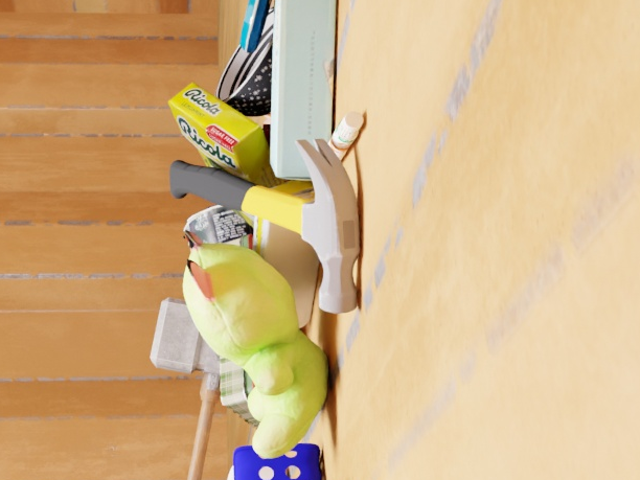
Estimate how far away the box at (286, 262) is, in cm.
93.7
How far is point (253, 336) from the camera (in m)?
0.82
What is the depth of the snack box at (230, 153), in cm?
99.8
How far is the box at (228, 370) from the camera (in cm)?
106.7
